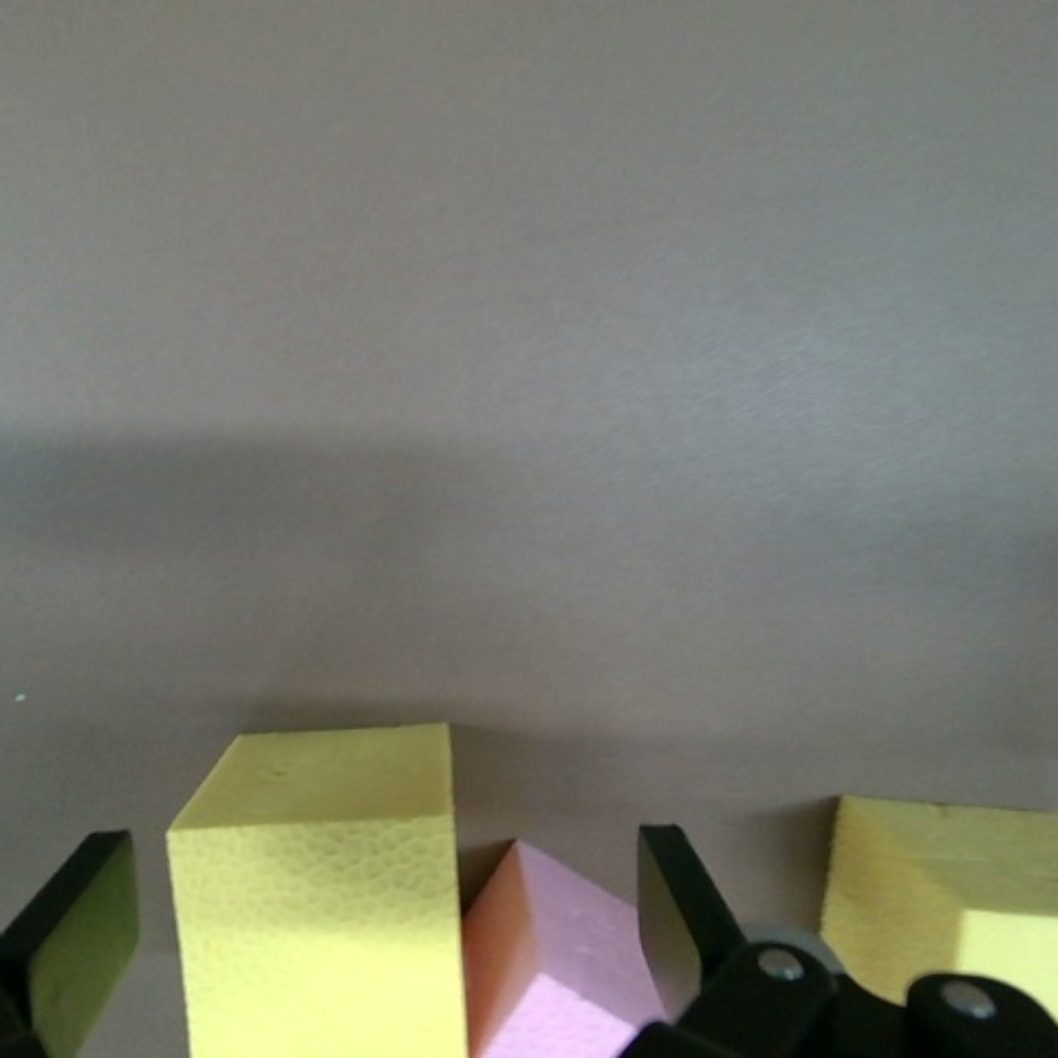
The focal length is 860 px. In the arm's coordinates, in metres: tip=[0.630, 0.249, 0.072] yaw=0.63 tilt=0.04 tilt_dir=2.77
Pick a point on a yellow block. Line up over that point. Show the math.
Yellow block: pixel (314, 858)
Spot straight below the gripper: (395, 798)
Gap right in the picture ~ -0.017 m
Gap up in the picture ~ -0.010 m
Picture right, in the arm's axes = (cos(yaw), sin(yaw)) = (cos(0.63), sin(0.63)) = (0.808, 0.589)
Picture up, in the arm's axes = (-sin(yaw), cos(yaw)) = (-0.589, 0.808)
Move = gap right * picture right + gap up * picture up = -0.017 * (0.808, 0.589) + (-0.010) * (-0.589, 0.808) = (-0.008, -0.018) m
New position = tip + move = (0.630, 0.249) + (-0.008, -0.018) = (0.622, 0.231) m
Length of the move = sqrt((-0.008)**2 + (-0.018)**2) = 0.01970 m
Lined up before moving (within 0.02 m)? 0.01970 < 0.02, so yes
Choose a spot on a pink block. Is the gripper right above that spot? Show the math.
Pink block: pixel (554, 959)
Spot straight below the gripper: (395, 798)
Gap right in the picture ~ 0.035 m
Gap up in the picture ~ -0.040 m
Picture right, in the arm's axes = (cos(yaw), sin(yaw)) = (cos(0.63), sin(0.63)) = (0.808, 0.589)
Picture up, in the arm's axes = (-sin(yaw), cos(yaw)) = (-0.589, 0.808)
Move = gap right * picture right + gap up * picture up = 0.035 * (0.808, 0.589) + (-0.040) * (-0.589, 0.808) = (0.052, -0.012) m
New position = tip + move = (0.630, 0.249) + (0.052, -0.012) = (0.682, 0.237) m
Length of the move = sqrt(0.052**2 + (-0.012)**2) = 0.053 m
Lined up (within 0.02 m)? 0.053 >= 0.02, so no
